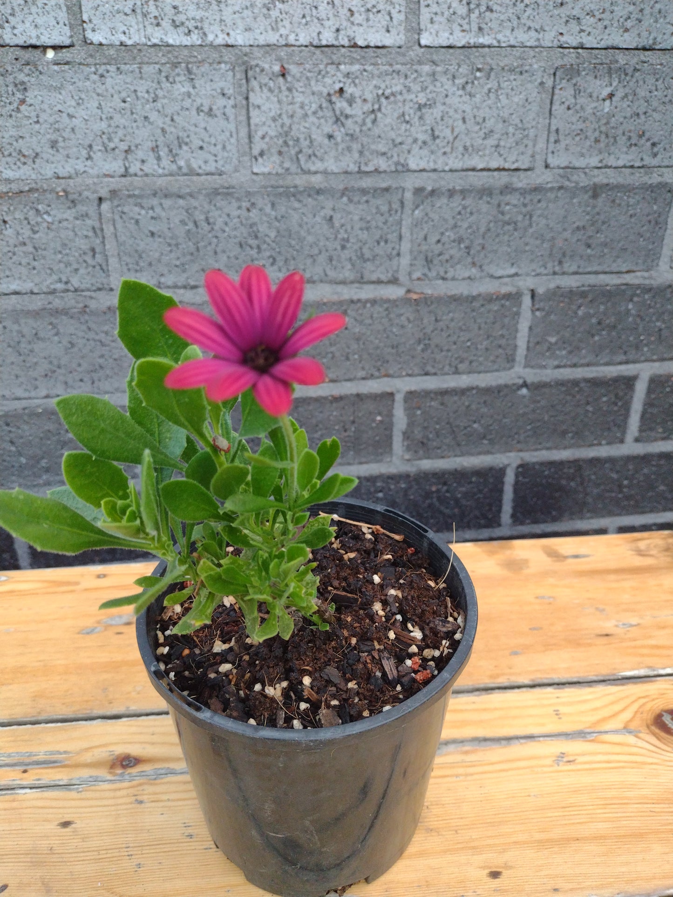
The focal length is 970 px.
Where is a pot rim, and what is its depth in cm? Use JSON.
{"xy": [327, 733], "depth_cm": 45.4}
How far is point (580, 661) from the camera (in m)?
0.63
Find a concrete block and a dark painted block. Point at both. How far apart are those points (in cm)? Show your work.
Concrete block: at (391, 118), depth ≈ 73.6 cm
Dark painted block: at (516, 416), depth ≈ 87.9 cm
Offset in the image plane ≈ 25.2 cm
Depth offset = 87.9 - 73.6 = 14.3 cm
Distance = sqrt(offset in the image plane^2 + depth offset^2) = sqrt(25.2^2 + 14.3^2) = 29.0 cm
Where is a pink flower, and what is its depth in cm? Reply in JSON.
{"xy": [251, 340], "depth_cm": 38.7}
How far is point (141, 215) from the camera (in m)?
0.74
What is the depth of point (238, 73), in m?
0.71
